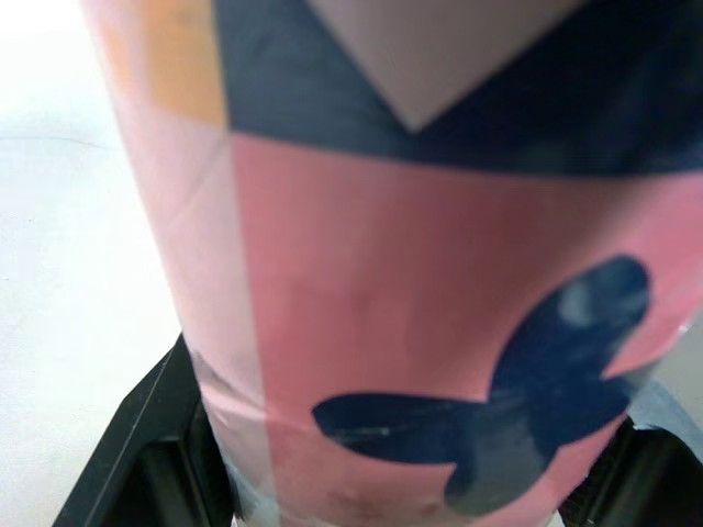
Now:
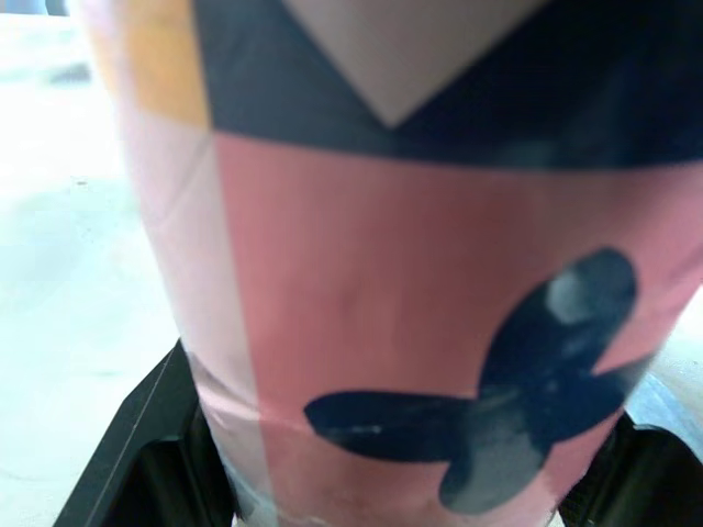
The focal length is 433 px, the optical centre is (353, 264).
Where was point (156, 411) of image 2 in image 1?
on the gripper
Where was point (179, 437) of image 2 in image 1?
on the gripper
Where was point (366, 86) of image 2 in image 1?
moved
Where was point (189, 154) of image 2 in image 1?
moved
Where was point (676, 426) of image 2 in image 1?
on the gripper
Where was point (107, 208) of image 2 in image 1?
out of view
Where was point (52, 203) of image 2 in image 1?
out of view
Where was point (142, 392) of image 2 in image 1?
on the gripper
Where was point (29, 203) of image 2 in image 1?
out of view
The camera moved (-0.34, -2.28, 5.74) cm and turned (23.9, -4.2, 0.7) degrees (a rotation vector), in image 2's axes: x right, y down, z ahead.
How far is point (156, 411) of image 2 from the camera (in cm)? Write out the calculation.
Same point in image 1: it moves with the camera, so can't triangulate
Estimated depth ≈ 6.2 cm
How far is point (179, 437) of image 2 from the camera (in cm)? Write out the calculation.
Same point in image 1: it moves with the camera, so can't triangulate
Estimated depth ≈ 5.9 cm
